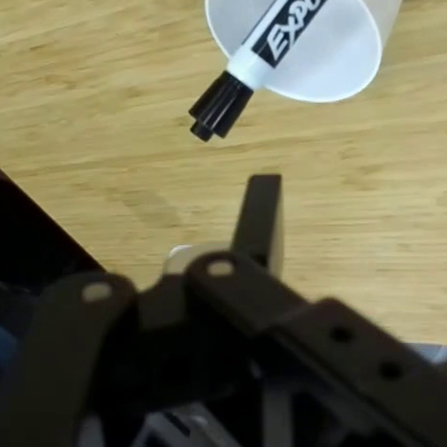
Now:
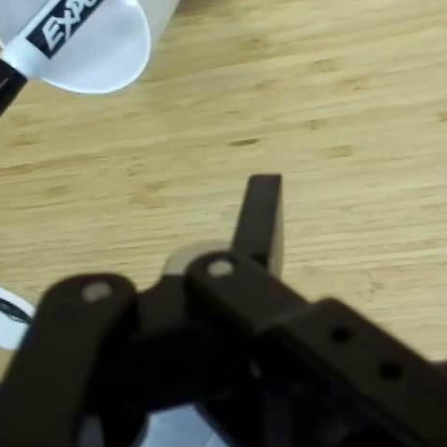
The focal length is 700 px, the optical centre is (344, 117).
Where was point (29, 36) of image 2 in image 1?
[254, 47]
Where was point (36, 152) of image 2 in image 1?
[251, 134]
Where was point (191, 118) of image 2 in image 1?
[406, 105]
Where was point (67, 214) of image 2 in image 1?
hidden
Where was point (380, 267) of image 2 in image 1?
out of view
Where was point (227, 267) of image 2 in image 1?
on the gripper
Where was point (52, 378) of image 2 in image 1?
on the gripper
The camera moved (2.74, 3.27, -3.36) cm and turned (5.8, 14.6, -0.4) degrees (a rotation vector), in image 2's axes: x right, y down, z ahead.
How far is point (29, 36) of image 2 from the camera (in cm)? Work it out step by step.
Same point in image 1: (254, 47)
Lens distortion: small
With the camera's turn undone = (254, 47) rotated by (-5.8, -14.6, 0.4) degrees = (63, 115)
Disparity in y = 115 - 36 = 79 px
Pixels from centre = 115 - 117 = -2 px
Depth = (focal length * move down - pixels from centre * move ahead) / disparity = (700 * 3.27 - (-2) * (-3.36)) / 79 = (2289 - 6.72) / 79 = 2282.28 / 79 = 28.9 cm
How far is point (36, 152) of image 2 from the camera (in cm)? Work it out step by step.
Same point in image 1: (251, 134)
Lens distortion: small
With the camera's turn undone = (251, 134) rotated by (-5.8, -14.6, 0.4) degrees = (57, 208)
Disparity in y = 208 - 152 = 56 px
Pixels from centre = 208 - 117 = 91 px
Depth = (focal length * move down - pixels from centre * move ahead) / disparity = (700 * 3.27 - 91 * (-3.36)) / 56 = (2289 - (-305.76)) / 56 = 2594.76 / 56 = 46.3 cm
